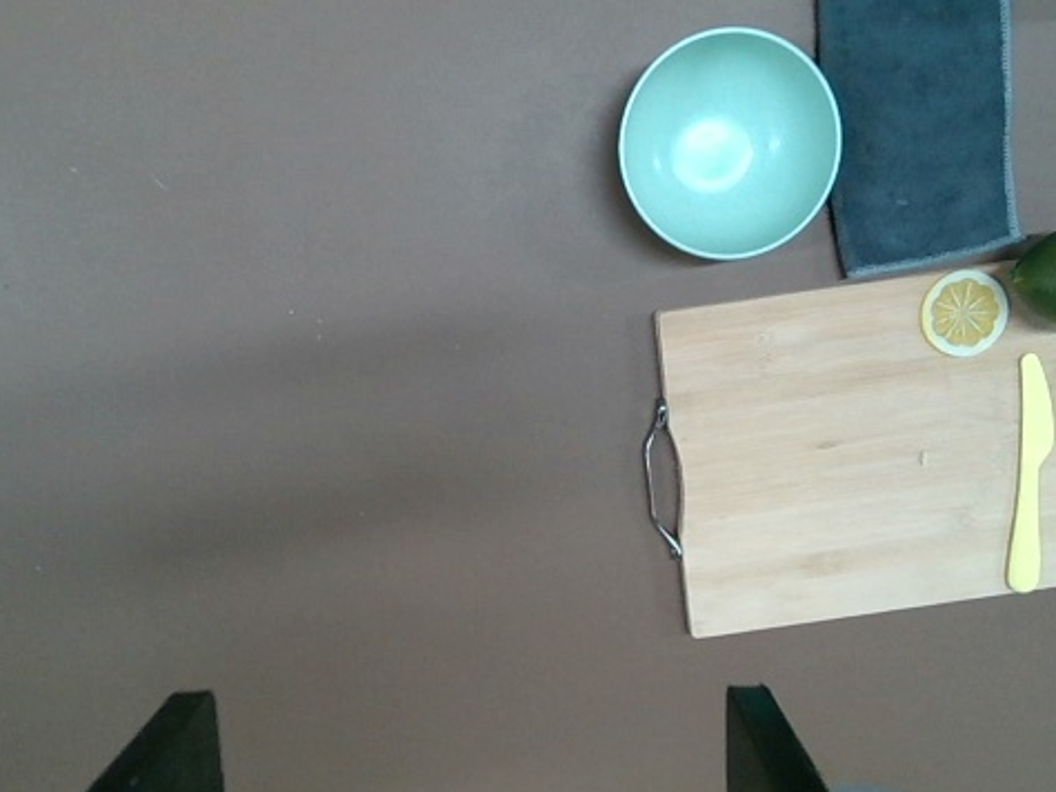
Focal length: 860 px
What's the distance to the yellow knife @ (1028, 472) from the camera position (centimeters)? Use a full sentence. The range from the camera to the yellow knife @ (1028, 472) is 59.7 cm.
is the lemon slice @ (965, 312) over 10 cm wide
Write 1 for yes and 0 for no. 0
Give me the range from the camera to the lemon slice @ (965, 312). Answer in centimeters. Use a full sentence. From the viewpoint of this photo, the lemon slice @ (965, 312) is 57.2 cm away.
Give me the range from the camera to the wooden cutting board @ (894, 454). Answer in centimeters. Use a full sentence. From the viewpoint of this photo, the wooden cutting board @ (894, 454) is 59.3 cm away.
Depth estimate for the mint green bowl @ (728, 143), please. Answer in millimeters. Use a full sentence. From the viewpoint of this photo, the mint green bowl @ (728, 143) is 548 mm away.
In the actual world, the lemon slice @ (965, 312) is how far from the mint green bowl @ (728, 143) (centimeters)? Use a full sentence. The direct distance between the lemon slice @ (965, 312) and the mint green bowl @ (728, 143) works out to 19.7 cm.
